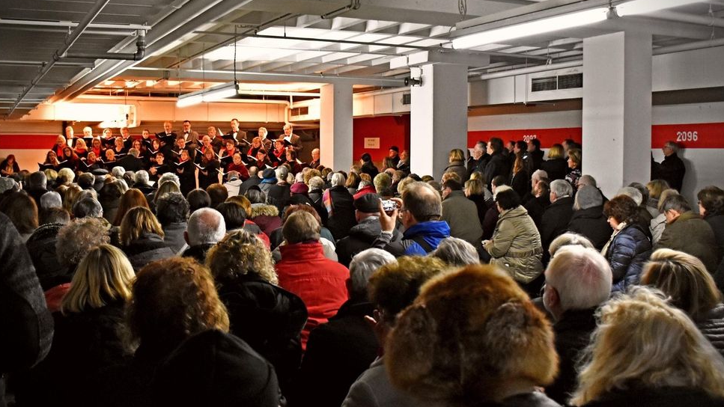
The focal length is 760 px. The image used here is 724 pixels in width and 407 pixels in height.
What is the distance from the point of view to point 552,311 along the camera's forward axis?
3003mm

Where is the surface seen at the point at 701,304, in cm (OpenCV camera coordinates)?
(133, 39, 300)

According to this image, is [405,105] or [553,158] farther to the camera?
[405,105]

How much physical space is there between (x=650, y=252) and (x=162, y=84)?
15.1m

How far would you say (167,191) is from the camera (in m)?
7.39

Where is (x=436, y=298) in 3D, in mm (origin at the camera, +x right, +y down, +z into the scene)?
(151, 195, 1555)

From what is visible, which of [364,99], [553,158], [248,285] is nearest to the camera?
[248,285]

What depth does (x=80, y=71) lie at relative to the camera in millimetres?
11439

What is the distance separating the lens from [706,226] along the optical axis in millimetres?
5811

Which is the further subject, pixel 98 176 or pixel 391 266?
pixel 98 176

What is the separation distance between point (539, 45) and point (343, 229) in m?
6.15

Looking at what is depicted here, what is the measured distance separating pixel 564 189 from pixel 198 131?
57.0ft

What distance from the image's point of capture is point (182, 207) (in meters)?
5.70

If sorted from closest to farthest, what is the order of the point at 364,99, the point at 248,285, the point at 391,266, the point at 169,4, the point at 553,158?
the point at 391,266
the point at 248,285
the point at 169,4
the point at 553,158
the point at 364,99

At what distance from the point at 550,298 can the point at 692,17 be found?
752 cm

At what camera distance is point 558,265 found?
3.00m

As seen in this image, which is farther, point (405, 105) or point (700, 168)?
point (405, 105)

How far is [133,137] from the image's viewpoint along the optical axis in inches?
824

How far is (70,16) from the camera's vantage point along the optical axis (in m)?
6.46

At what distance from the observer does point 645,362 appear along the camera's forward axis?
1.85 metres

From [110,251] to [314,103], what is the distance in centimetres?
1838

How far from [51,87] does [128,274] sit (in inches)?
418

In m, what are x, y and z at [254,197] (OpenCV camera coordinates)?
(-1.08, -0.06, 7.71)
